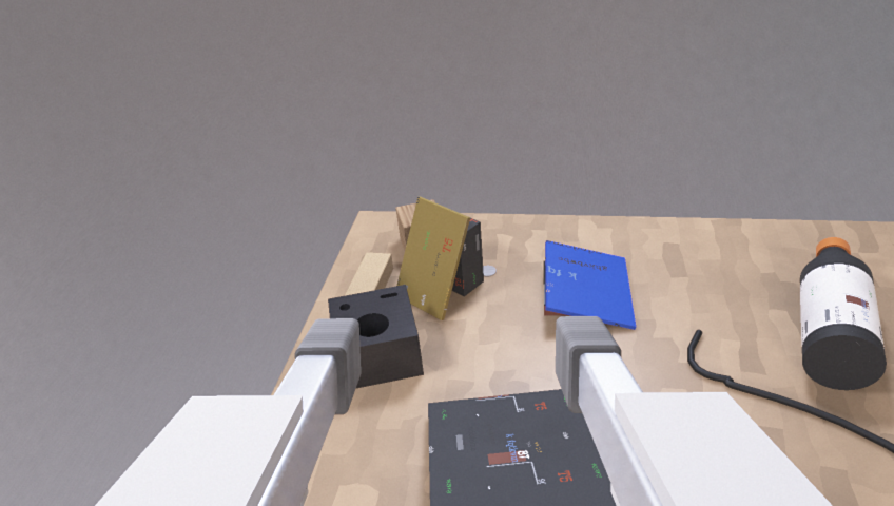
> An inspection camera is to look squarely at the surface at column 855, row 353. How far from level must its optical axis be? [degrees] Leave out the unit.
0
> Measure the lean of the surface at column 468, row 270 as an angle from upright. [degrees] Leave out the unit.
0
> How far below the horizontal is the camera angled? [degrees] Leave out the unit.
36
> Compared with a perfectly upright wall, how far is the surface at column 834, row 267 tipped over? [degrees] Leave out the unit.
74
